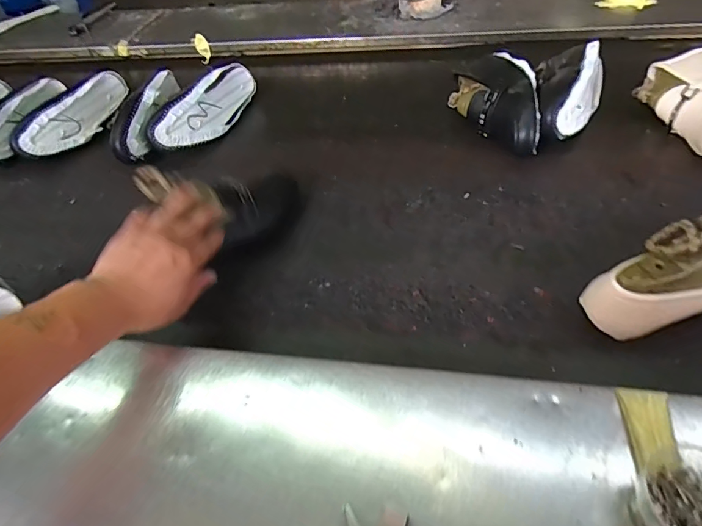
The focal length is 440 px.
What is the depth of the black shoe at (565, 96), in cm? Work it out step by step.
Opposite edges: (570, 48), (569, 138)
Actual size across the line of sight ≈ 13.2 cm
Size in pixels = sqrt((570 - 569)^2 + (138 - 48)^2) = 90 px
Distance = focal length * actual size / size in pixels = 440 * 13.2 / 90 = 64.5 cm
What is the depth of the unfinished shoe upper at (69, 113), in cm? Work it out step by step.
Opposite edges: (16, 152), (128, 86)
Actual size across the line of sight ≈ 22.8 cm
Size in pixels = sqrt((128 - 16)^2 + (152 - 86)^2) = 130 px
Distance = focal length * actual size / size in pixels = 440 * 22.8 / 130 = 77.2 cm
